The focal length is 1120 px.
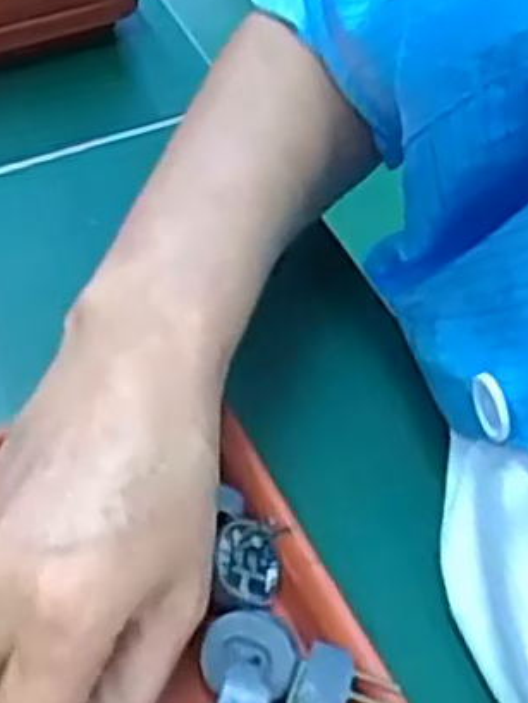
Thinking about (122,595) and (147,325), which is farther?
(147,325)

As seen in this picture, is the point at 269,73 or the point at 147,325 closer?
the point at 147,325

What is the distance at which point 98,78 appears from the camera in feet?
1.780

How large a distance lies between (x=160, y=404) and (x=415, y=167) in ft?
0.350

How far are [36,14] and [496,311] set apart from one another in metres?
0.277

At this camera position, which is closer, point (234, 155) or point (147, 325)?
point (147, 325)

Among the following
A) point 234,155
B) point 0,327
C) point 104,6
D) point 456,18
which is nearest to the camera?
point 456,18

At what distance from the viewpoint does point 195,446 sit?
331 mm

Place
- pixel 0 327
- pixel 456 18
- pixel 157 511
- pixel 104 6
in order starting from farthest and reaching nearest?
pixel 104 6, pixel 0 327, pixel 157 511, pixel 456 18

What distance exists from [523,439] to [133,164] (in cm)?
24.5

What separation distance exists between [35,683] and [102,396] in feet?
0.260

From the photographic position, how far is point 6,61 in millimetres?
512

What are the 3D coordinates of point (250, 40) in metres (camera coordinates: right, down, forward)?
(-0.005, -0.120, 0.422)

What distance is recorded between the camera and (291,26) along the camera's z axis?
41.2 centimetres

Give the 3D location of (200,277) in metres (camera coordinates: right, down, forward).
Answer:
(-0.020, -0.023, 0.346)

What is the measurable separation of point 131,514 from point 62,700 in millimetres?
48

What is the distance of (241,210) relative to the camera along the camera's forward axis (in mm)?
364

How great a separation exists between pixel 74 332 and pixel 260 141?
0.309 ft

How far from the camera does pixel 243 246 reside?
358 millimetres

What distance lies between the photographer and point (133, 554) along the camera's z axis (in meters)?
0.306

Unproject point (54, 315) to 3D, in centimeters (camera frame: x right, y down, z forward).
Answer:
(-8.4, -1.5, 45.0)

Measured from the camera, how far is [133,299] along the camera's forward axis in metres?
0.346

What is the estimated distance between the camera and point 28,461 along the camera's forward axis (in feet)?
1.061
